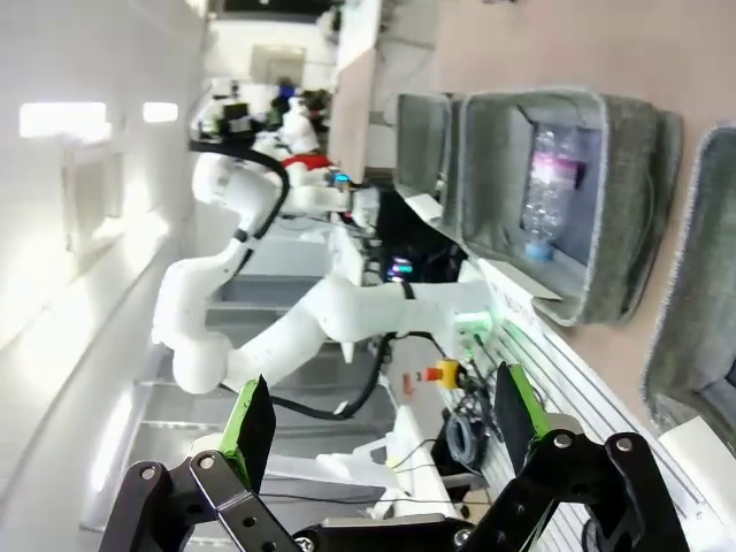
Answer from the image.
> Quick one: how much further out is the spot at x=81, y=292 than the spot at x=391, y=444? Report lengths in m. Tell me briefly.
The spot at x=81, y=292 sits 1.13m further back.
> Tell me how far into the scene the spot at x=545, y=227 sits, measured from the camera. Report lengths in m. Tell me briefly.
Around 0.52m.
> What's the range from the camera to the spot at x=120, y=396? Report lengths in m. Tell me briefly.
Approximately 3.00m.
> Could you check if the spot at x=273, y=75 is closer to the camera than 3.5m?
No
